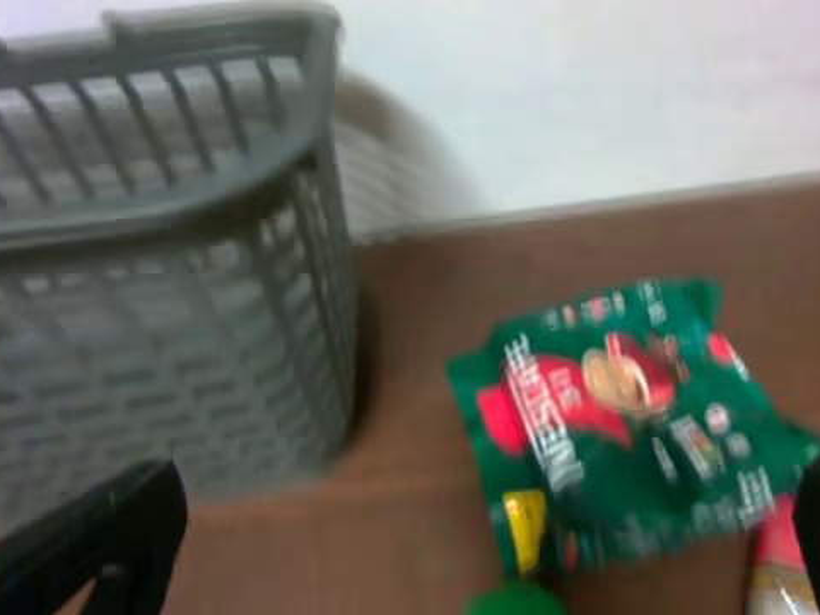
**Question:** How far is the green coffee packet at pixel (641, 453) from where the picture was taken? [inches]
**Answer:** about 14.2 in

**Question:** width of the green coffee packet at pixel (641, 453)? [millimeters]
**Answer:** about 203 mm

